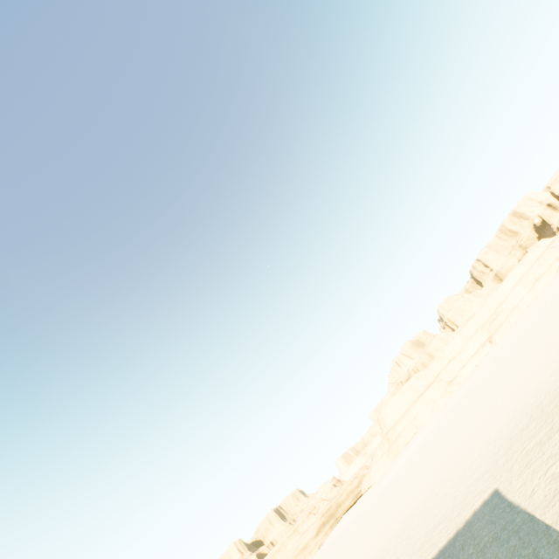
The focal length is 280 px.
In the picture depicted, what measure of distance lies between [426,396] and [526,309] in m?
31.2

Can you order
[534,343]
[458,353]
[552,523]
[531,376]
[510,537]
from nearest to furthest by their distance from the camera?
[552,523] → [510,537] → [531,376] → [534,343] → [458,353]

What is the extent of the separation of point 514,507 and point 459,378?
72.5 meters

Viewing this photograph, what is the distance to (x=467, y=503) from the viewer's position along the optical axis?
14.6m

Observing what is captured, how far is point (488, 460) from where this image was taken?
1653 cm

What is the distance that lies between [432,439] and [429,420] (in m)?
21.6

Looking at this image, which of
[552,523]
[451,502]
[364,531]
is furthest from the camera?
[364,531]

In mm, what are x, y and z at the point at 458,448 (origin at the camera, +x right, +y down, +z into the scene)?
(16186, 15316, 25328)

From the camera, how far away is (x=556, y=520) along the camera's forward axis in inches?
324

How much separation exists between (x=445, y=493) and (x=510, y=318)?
67.1 metres

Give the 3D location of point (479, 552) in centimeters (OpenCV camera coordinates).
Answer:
(747, 1022, 1046)

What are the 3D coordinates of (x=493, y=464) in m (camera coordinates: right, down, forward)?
(11.90, 10.29, 15.57)

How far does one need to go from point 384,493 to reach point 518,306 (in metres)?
57.7

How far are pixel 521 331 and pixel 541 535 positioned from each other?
51.8 meters

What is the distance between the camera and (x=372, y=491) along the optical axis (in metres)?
62.3

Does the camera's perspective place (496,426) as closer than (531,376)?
Yes

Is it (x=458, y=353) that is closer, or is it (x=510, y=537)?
(x=510, y=537)

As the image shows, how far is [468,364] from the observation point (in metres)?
72.0

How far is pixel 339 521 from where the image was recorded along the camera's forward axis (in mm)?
71375

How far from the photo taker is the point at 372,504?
4969 cm

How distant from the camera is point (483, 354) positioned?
6994cm

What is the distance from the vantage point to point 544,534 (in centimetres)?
826

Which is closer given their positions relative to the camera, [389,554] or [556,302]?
[389,554]
